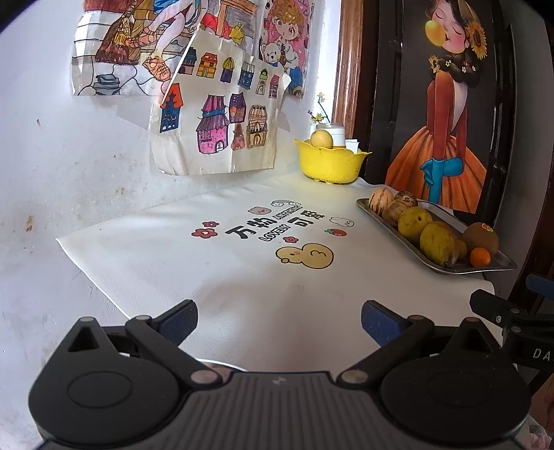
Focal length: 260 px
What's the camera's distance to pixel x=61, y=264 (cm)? roughly 19.7 centimeters
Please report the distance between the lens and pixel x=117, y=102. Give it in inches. roughly 10.2 inches
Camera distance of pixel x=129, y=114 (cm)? roughly 28.2 centimeters
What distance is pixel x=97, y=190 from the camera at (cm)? roughly 28.0 centimeters
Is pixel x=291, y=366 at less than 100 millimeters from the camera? no
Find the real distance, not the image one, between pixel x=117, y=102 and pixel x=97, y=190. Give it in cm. roughly 12.3 centimeters
